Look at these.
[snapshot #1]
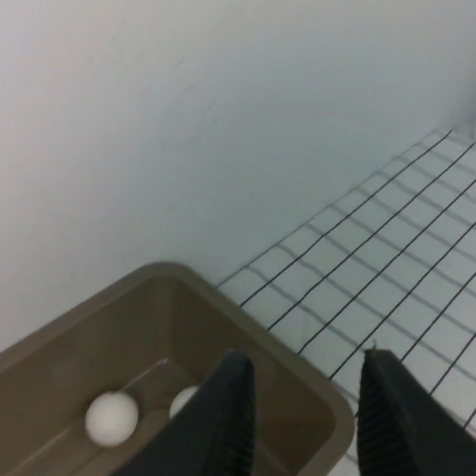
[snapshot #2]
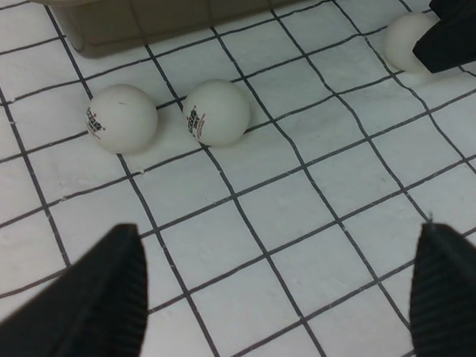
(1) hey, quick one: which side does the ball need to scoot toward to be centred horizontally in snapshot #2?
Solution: right
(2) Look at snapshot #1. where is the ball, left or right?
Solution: left
